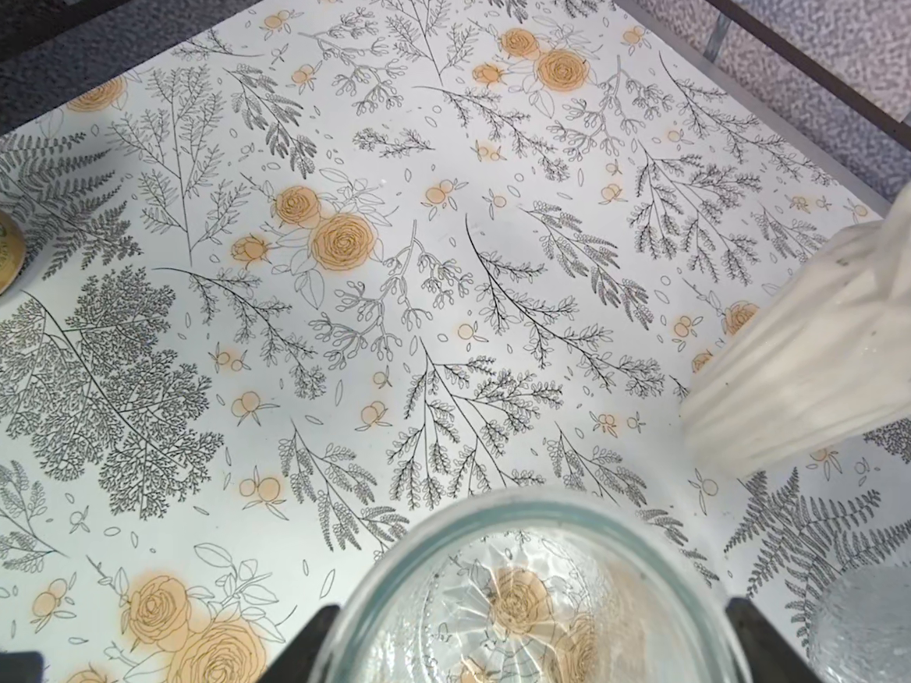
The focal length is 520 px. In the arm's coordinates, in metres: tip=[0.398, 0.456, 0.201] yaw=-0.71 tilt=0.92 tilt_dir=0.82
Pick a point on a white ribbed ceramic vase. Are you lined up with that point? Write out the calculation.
White ribbed ceramic vase: at (891, 323)
Where the gripper would land, going straight down: (510, 615)
Error right in the image ≈ 0.105 m
Error up in the image ≈ 0.073 m
Image right, in the arm's axes = (cos(yaw), sin(yaw)) = (cos(-0.71), sin(-0.71)) = (0.758, -0.652)
Image up, in the arm's axes = (-sin(yaw), cos(yaw)) = (0.652, 0.758)
Move = error right × image right + error up × image up = 0.105 × (0.758, -0.652) + 0.073 × (0.652, 0.758) = (0.127, -0.013) m
New position = tip + move = (0.398, 0.456) + (0.127, -0.013) = (0.525, 0.443) m
Distance to move = √(0.127² + (-0.013)²) = 0.128 m
Lined up (within 0.02 m)? 0.128 ≥ 0.02, so no
